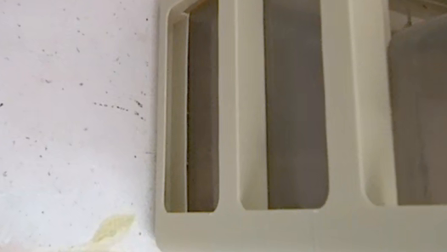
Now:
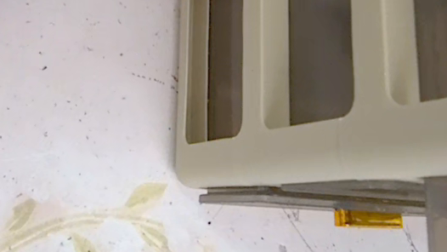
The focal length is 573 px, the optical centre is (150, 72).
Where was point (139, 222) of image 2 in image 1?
out of view
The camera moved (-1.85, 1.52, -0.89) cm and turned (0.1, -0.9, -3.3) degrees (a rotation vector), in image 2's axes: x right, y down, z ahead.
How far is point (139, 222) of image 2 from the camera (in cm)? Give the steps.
Match in image 1: out of view, so can't triangulate
Depth: about 33.6 cm
